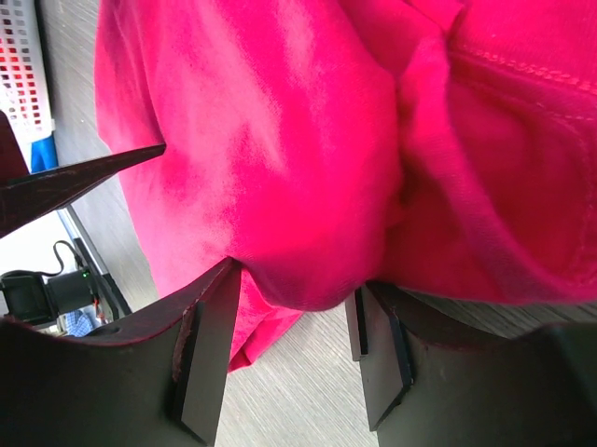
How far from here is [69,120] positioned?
49.1 centimetres

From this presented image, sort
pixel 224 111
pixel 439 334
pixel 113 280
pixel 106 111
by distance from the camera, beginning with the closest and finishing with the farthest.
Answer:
pixel 439 334 → pixel 224 111 → pixel 106 111 → pixel 113 280

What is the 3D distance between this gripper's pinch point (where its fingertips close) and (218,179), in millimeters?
48

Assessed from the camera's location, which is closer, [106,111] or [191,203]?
[191,203]

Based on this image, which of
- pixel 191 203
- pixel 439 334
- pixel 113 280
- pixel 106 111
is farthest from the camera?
pixel 113 280

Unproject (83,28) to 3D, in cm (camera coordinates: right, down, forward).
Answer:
(-20.9, -18.8, 34.9)

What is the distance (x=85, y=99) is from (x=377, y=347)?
43.7 centimetres

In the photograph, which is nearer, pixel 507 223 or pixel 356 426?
pixel 507 223

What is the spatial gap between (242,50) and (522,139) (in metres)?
0.08

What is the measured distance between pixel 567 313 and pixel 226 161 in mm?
123

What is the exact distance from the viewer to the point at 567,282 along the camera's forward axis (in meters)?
0.09

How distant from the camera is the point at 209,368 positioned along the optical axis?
0.333 feet

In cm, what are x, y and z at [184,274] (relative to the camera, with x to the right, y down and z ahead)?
(-6.4, 2.8, 20.1)

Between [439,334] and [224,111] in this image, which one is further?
[224,111]

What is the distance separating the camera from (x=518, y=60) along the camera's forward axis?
84 millimetres

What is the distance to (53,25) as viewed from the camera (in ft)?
1.41

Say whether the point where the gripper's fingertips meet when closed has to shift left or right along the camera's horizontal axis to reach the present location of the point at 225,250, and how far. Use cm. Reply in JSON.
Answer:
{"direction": "left", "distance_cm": 2.8}

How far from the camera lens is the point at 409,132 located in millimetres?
95

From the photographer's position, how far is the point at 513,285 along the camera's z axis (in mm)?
93

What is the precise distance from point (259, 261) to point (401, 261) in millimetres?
52

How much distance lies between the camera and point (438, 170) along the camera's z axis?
0.09 meters

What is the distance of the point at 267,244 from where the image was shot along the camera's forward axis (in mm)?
132

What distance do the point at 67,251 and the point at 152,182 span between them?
23.51 inches

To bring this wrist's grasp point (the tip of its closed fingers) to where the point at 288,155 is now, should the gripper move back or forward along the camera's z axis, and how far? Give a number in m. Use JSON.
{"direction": "back", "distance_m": 0.037}

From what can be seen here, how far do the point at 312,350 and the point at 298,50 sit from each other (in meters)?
0.15

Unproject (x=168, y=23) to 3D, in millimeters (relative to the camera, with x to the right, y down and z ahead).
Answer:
(-57, -86, 156)

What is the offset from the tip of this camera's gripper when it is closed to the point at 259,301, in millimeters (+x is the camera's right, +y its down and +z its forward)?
(-15, 16, 8)
